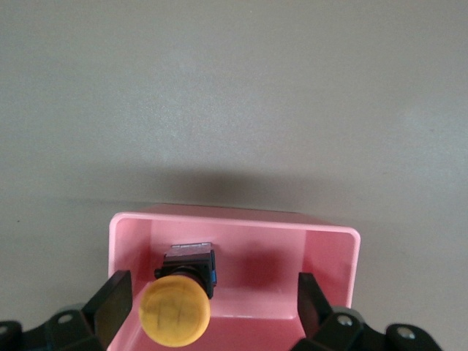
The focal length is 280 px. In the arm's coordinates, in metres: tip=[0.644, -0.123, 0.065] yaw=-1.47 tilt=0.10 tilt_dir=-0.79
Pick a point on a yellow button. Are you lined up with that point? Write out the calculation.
Yellow button: at (175, 311)
Spot straight below the gripper: (215, 253)
Gap right in the image ≈ -0.022 m
Gap up in the image ≈ -0.010 m
Image right, in the arm's axes = (cos(yaw), sin(yaw)) = (cos(-1.47), sin(-1.47)) = (0.101, -0.995)
Image up, in the arm's axes = (-sin(yaw), cos(yaw)) = (0.995, 0.101)
Move = gap right × image right + gap up × image up = -0.022 × (0.101, -0.995) + (-0.010) × (0.995, 0.101) = (-0.012, 0.021) m
Target = tip + move = (0.644, -0.123) + (-0.012, 0.021) = (0.632, -0.102) m
Distance to move = √((-0.012)² + 0.021²) = 0.024 m
Lined up (within 0.02 m)? 0.024 ≥ 0.02, so no
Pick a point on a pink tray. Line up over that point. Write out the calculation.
Pink tray: at (234, 219)
Spot straight below the gripper: (215, 253)
Gap right in the image ≈ 0.011 m
Gap up in the image ≈ 0.035 m
Image right, in the arm's axes = (cos(yaw), sin(yaw)) = (cos(-1.47), sin(-1.47)) = (0.101, -0.995)
Image up, in the arm's axes = (-sin(yaw), cos(yaw)) = (0.995, 0.101)
Move = gap right × image right + gap up × image up = 0.011 × (0.101, -0.995) + 0.035 × (0.995, 0.101) = (0.036, -0.007) m
Target = tip + move = (0.644, -0.123) + (0.036, -0.007) = (0.680, -0.130) m
Distance to move = √(0.036² + (-0.007)²) = 0.037 m
Lined up already (within 0.02 m)? 0.037 ≥ 0.02, so no
